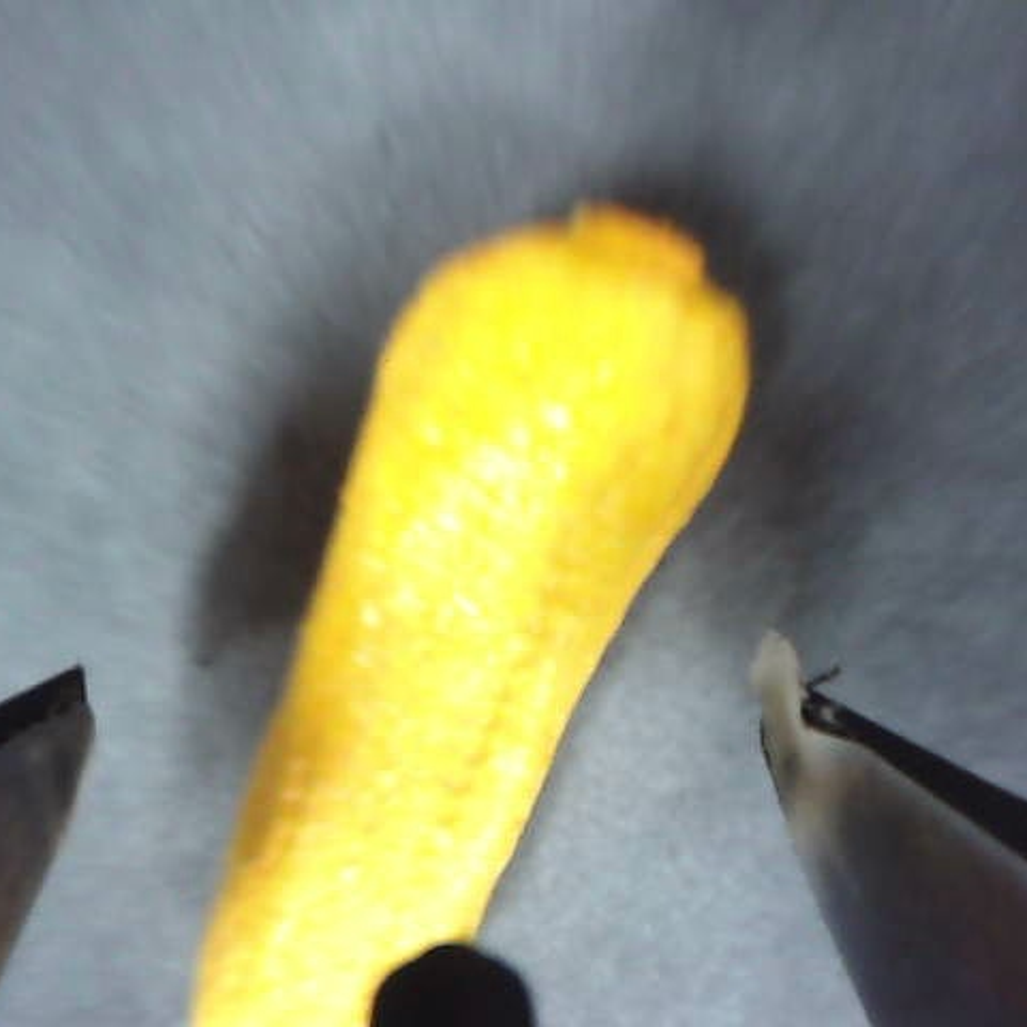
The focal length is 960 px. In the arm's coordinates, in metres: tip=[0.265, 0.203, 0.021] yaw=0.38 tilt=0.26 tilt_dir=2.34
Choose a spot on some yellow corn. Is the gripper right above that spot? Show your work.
Yellow corn: at (484, 645)
Going straight down, the gripper lands at: (435, 696)
Offset right in the image: about 0.006 m
Offset up in the image: about 0.010 m
Image right, in the arm's axes = (cos(yaw), sin(yaw)) = (cos(0.38), sin(0.38)) = (0.929, 0.371)
Image up, in the arm's axes = (-sin(yaw), cos(yaw)) = (-0.371, 0.929)
Move = offset right * image right + offset up * image up = 0.006 * (0.929, 0.371) + 0.010 * (-0.371, 0.929) = (0.002, 0.012) m
New position = tip + move = (0.265, 0.203) + (0.002, 0.012) = (0.267, 0.215) m
Length of the move = sqrt(0.002^2 + 0.012^2) = 0.012 m
Lined up (within 0.02 m)? 0.012 < 0.02, so yes
